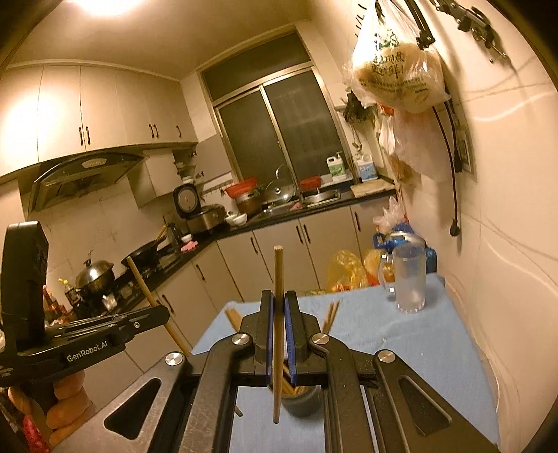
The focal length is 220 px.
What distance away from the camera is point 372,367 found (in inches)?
2.48

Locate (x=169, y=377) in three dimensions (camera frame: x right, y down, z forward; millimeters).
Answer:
(-36, 47, 56)

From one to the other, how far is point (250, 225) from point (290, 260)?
0.401m

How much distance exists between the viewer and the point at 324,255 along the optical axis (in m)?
1.514

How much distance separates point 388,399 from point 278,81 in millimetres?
2226

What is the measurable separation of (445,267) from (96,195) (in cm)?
211.1

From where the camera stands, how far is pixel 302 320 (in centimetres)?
9.3

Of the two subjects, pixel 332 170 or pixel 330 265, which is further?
pixel 332 170

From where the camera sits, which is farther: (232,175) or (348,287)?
(232,175)

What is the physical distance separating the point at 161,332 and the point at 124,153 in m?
1.117

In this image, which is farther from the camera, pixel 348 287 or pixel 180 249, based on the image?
pixel 180 249

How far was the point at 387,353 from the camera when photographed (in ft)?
0.213

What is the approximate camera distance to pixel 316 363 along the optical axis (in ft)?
0.227

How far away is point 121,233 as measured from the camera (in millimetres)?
1360

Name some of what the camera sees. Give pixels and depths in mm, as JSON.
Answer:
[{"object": "dark utensil cup", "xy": [301, 400], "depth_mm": 251}]

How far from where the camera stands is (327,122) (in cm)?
170.8

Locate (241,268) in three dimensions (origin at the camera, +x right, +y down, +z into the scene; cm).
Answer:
(-28.0, 23.0, 175.2)

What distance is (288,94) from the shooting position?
5.487 ft
